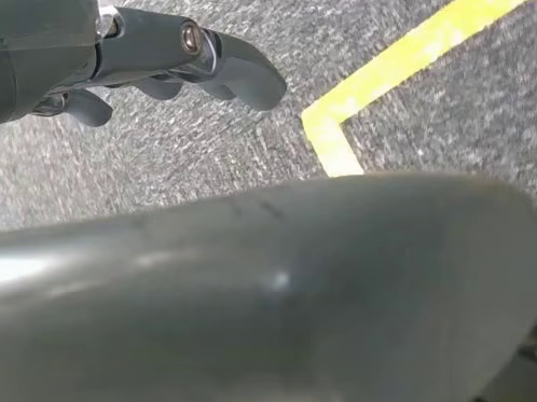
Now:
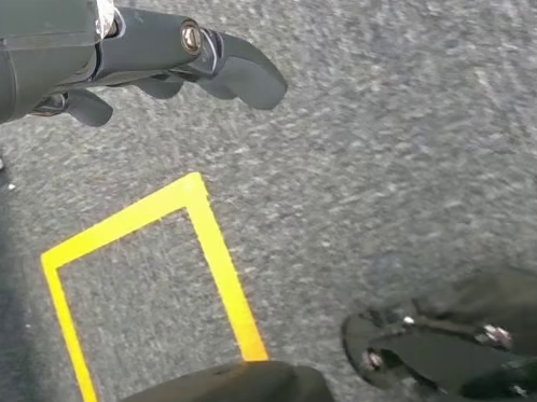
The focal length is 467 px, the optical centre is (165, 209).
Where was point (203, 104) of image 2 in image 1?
hidden
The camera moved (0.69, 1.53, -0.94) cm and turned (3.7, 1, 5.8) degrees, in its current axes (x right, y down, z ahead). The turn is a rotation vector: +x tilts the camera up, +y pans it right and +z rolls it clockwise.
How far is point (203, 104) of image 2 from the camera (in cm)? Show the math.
In image 1: hidden, so can't triangulate
Depth ≈ 78.3 cm
